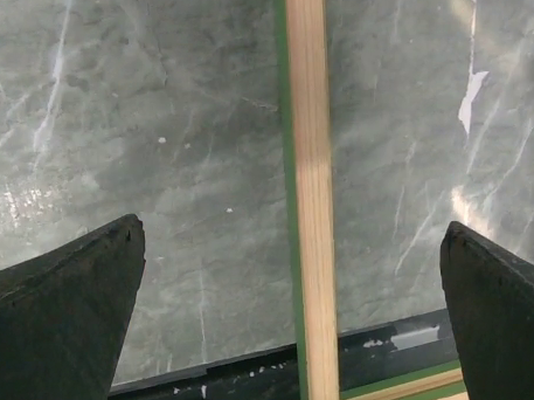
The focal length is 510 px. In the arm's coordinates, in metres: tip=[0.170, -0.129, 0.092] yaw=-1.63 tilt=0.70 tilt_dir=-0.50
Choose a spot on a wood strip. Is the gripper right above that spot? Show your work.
Wood strip: at (309, 140)
Going straight down, the gripper lands at: (237, 159)
Offset right in the image ≈ 0.026 m
Offset up in the image ≈ 0.012 m
Image right, in the arm's axes = (cos(yaw), sin(yaw)) = (cos(-1.63), sin(-1.63)) = (-0.059, -0.998)
Image up, in the arm's axes = (-sin(yaw), cos(yaw)) = (0.998, -0.059)
Move = offset right × image right + offset up × image up = 0.026 × (-0.059, -0.998) + 0.012 × (0.998, -0.059) = (0.010, -0.027) m
Target = tip + move = (0.170, -0.129) + (0.010, -0.027) = (0.180, -0.156) m
Length of the move = √(0.010² + (-0.027)²) = 0.029 m
Lined up (within 0.02 m)? 0.029 ≥ 0.02, so no
